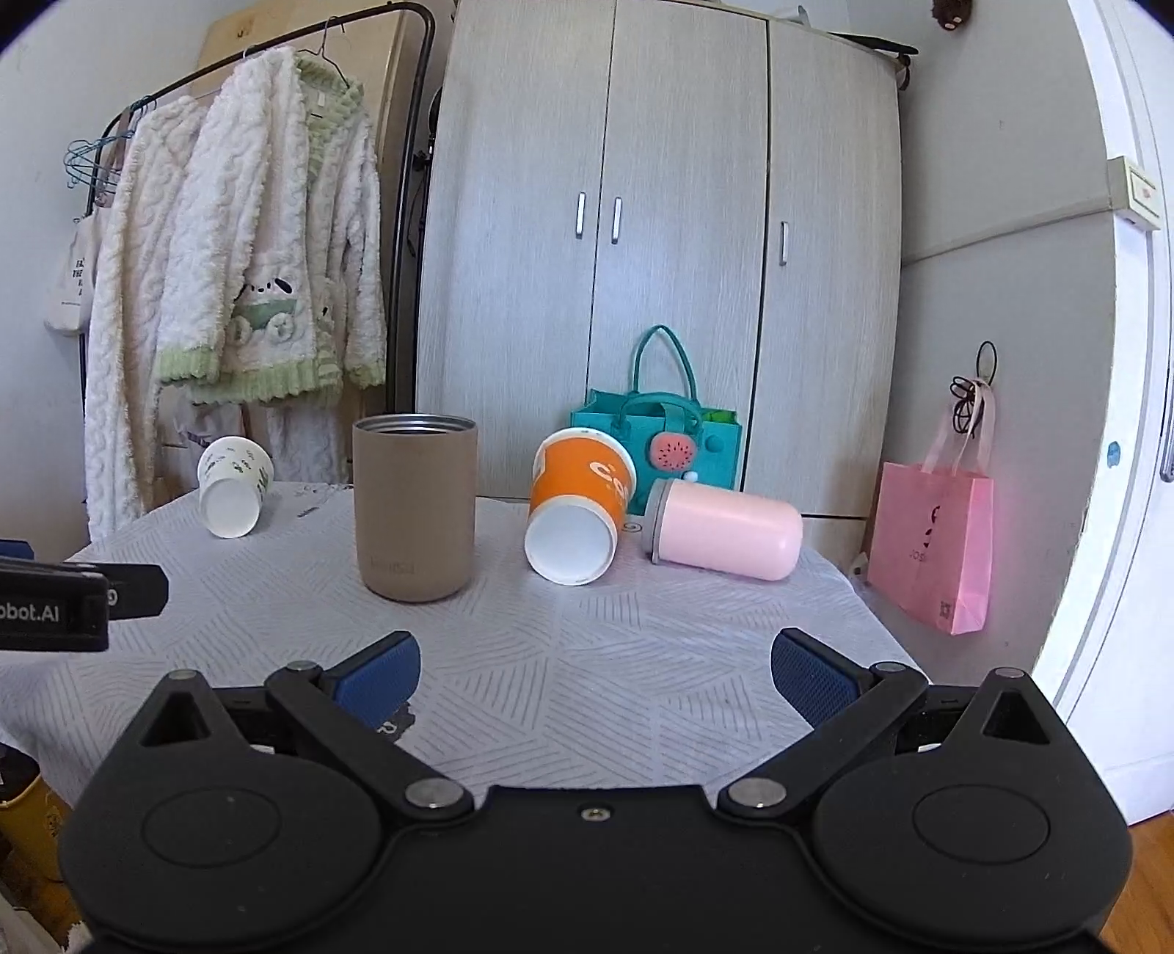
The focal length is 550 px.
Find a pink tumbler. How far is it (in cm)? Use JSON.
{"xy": [723, 532], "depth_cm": 38.1}
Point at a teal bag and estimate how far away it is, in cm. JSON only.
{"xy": [660, 434], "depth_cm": 90.0}
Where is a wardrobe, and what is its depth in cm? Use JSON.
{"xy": [660, 257], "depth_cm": 101.2}
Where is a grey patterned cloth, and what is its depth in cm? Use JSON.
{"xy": [587, 660], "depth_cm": 27.4}
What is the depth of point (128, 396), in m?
0.699
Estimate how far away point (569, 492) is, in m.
0.356
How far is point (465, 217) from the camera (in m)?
0.967
